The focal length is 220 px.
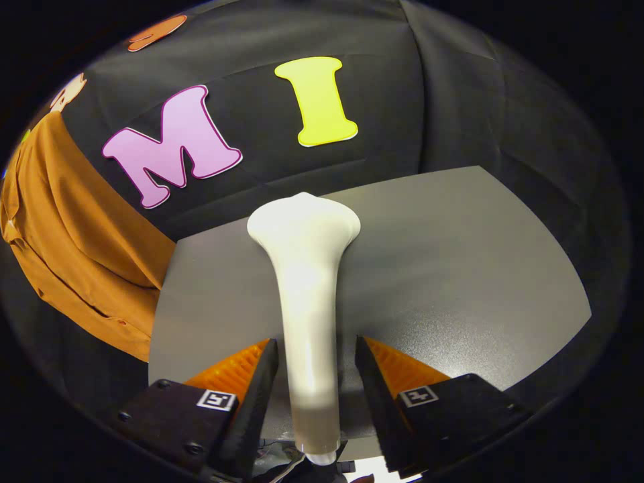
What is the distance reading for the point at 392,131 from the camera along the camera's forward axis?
0.61 m

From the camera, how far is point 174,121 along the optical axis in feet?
1.25

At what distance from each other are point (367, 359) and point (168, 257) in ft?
1.06

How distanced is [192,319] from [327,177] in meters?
0.61

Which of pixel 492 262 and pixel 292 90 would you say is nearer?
pixel 492 262

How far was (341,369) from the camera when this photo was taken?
138mm

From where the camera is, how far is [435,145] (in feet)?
2.07

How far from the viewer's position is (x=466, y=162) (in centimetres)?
57.1

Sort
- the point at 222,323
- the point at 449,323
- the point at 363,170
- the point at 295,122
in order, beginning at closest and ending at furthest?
1. the point at 449,323
2. the point at 222,323
3. the point at 295,122
4. the point at 363,170

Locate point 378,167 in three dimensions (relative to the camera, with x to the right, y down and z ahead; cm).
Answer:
(19.7, -29.6, 70.6)

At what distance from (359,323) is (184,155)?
24.08 inches

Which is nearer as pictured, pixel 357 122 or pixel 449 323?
pixel 449 323

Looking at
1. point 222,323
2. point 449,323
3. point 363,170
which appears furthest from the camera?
point 363,170

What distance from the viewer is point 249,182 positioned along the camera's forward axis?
23.85 inches

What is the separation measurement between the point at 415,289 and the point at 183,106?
0.63 metres

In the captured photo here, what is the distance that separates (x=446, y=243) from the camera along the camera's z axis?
19.0cm

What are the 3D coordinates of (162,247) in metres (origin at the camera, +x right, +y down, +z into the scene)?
(-0.245, 0.007, 0.273)

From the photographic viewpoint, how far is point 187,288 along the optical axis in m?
0.23

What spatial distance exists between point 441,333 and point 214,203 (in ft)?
2.23

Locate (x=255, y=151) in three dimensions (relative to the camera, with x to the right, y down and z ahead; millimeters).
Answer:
(-179, -286, 538)

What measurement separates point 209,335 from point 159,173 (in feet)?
1.86

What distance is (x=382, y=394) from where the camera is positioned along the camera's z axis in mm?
72

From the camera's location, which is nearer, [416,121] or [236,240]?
[236,240]
